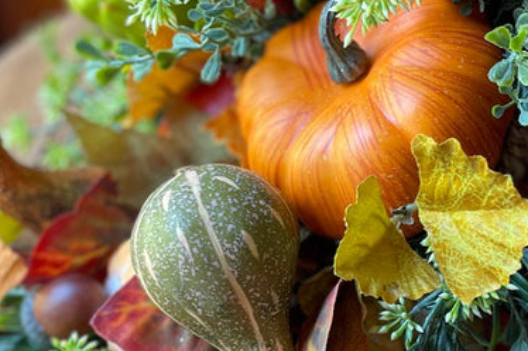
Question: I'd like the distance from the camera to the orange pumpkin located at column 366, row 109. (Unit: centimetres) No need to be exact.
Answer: 49 cm.

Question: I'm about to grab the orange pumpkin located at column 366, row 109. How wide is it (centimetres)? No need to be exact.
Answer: 9 cm.

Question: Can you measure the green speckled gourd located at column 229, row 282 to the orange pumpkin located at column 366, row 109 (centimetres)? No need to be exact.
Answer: 8 cm.

